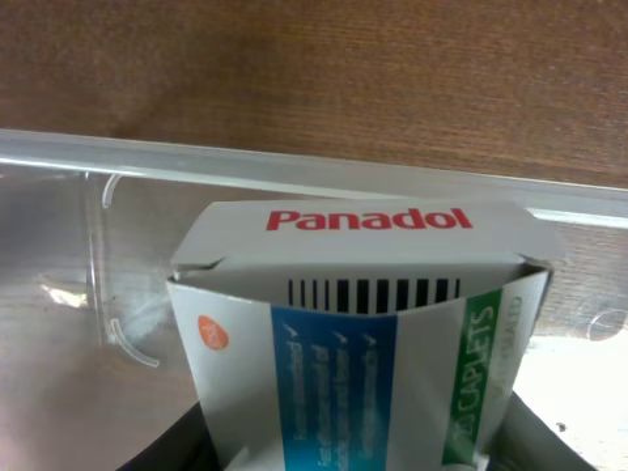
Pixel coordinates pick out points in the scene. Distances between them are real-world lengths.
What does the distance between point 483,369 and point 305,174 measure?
0.418ft

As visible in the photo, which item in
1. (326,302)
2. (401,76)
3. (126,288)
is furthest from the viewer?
(126,288)

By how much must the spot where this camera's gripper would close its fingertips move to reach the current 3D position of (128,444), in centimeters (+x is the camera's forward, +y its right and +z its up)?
(13.8, -10.5, -7.7)

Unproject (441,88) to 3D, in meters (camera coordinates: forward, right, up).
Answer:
(0.160, 0.049, 0.057)

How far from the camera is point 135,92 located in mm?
179

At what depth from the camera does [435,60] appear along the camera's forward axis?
0.157 meters

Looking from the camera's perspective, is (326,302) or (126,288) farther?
(126,288)

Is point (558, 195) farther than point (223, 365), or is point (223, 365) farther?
point (558, 195)

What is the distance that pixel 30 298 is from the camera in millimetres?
217

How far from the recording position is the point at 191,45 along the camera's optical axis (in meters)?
0.171

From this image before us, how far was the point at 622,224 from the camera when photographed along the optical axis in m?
0.162

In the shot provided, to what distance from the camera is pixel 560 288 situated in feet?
0.567

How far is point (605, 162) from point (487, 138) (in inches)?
1.84

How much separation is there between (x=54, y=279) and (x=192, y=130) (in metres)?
0.104

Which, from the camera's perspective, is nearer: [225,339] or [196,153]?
[225,339]

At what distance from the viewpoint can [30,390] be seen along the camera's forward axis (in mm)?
233

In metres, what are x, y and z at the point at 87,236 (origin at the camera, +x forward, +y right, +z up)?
(0.202, -0.104, 0.000)

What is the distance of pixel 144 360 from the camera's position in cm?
21.6

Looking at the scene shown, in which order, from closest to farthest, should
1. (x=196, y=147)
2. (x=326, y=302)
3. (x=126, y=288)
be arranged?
(x=326, y=302) < (x=196, y=147) < (x=126, y=288)

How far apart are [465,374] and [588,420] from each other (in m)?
0.176

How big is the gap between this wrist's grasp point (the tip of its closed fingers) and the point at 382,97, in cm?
11.4

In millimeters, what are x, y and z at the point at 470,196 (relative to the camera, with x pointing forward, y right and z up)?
(169, 64, 16)

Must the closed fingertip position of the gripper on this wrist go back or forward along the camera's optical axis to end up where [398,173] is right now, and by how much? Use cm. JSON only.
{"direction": "forward", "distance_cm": 7.6}

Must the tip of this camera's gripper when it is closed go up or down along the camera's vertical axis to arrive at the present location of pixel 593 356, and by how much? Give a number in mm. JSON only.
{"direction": "down", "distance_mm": 19}

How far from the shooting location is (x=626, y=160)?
155 millimetres
